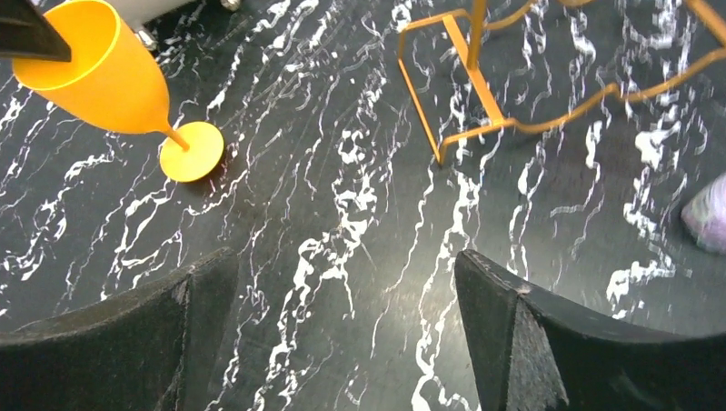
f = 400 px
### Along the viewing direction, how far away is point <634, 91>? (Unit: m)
0.414 m.

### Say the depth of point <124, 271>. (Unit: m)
0.419 m.

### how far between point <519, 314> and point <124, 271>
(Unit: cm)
44.1 cm.

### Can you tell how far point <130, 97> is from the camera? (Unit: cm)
30.6 cm.

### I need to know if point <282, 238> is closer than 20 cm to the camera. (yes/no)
No.

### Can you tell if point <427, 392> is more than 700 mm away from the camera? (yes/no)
No.

